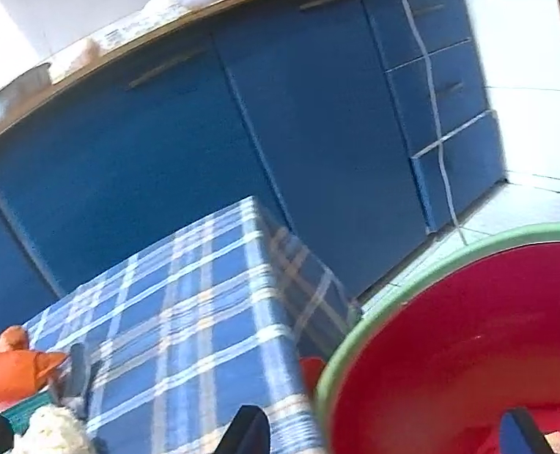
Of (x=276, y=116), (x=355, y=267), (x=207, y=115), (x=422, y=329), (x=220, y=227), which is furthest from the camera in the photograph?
(x=355, y=267)

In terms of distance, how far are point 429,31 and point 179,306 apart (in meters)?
1.025

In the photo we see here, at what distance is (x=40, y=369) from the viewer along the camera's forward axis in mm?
297

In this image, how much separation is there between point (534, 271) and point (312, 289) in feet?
0.987

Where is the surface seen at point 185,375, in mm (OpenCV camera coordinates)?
(-68, 97, 291)

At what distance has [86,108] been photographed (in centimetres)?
70.9

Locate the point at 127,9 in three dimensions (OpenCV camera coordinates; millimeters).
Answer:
(-470, -633, 1154)

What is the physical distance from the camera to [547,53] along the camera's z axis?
40.08 inches

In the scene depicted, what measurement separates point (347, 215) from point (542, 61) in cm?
71.1

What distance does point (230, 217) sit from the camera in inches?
19.58

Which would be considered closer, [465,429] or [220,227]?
[465,429]

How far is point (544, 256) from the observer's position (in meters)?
0.279

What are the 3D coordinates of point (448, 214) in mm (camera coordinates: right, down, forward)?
(480, -42, 1229)

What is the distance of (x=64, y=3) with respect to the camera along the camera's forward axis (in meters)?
1.052

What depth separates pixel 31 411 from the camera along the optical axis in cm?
27.5

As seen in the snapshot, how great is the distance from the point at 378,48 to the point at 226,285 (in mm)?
834

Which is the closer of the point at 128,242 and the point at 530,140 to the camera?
the point at 128,242

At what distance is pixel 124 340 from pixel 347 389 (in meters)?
0.203

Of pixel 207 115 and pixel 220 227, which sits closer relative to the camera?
pixel 220 227

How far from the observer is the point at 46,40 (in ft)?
3.465

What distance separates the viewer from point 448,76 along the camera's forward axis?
1138 millimetres

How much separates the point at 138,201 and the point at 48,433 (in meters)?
0.591

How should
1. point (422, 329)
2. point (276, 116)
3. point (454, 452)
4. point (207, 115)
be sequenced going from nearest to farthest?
1. point (422, 329)
2. point (454, 452)
3. point (207, 115)
4. point (276, 116)
